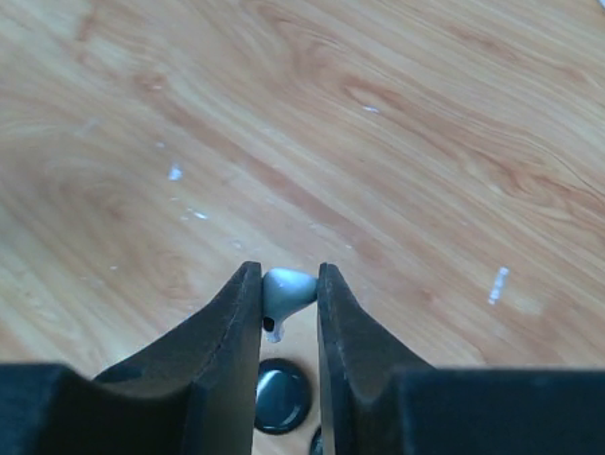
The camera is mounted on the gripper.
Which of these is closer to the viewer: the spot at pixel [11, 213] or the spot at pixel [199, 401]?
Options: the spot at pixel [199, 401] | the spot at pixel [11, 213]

the spot at pixel [199, 401]

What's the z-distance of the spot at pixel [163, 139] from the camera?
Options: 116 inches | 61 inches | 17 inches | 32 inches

17 inches

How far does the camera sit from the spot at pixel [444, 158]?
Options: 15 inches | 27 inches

15 inches

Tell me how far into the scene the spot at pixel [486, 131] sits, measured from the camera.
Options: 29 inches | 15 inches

15 inches

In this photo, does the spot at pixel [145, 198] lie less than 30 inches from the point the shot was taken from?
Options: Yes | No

Yes

